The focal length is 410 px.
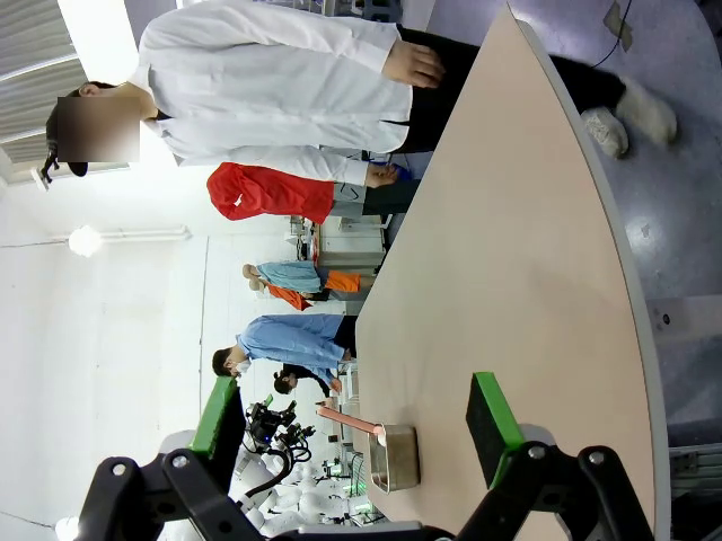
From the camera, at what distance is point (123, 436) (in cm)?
381.0

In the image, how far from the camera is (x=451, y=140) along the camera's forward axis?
0.49 m

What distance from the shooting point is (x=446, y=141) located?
510mm

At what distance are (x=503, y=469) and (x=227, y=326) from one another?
4758mm

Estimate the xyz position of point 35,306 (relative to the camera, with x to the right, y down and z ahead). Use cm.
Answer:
(-425.5, 37.6, 409.0)

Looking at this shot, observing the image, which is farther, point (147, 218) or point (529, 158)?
point (147, 218)

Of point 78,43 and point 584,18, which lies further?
point 78,43

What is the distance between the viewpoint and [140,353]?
4.23m

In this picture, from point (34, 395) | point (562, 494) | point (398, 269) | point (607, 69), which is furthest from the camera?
point (34, 395)

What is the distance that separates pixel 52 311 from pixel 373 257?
13.607 feet

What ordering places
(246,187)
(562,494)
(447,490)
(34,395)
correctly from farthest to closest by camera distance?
(34,395) > (246,187) > (447,490) > (562,494)

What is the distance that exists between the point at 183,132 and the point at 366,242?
379.3 centimetres

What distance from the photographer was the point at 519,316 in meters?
0.34

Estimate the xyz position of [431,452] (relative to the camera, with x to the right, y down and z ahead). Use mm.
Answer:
(102, 264, 572)

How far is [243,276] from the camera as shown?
4814mm

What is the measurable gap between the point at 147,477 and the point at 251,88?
81.7 cm

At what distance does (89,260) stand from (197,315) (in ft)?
5.82

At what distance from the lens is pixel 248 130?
2.742ft

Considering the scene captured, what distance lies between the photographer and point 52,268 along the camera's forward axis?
4360 mm

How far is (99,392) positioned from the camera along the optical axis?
393.9 centimetres

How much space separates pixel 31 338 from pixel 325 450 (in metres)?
3.98

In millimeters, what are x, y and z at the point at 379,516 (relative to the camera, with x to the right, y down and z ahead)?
(87, 1286, 1937)

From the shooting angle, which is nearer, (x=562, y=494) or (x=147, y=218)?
(x=562, y=494)
